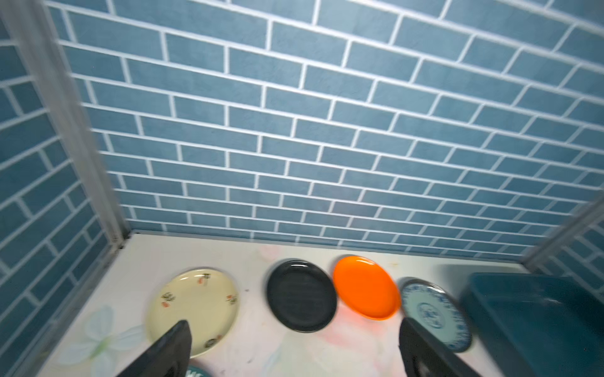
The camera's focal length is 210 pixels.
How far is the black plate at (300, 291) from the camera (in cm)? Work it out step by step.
Physical size ≈ 14.6 cm
Edge pixels: (274, 270), (328, 322)
Size in the image = √((328 − 274)² + (322 − 270)²) = 75 px
Depth = focal length × physical size / size in the image = 210 × 14.6 / 75 = 40.9 cm
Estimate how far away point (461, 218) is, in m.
0.575
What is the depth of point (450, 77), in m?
0.369
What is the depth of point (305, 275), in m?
0.475
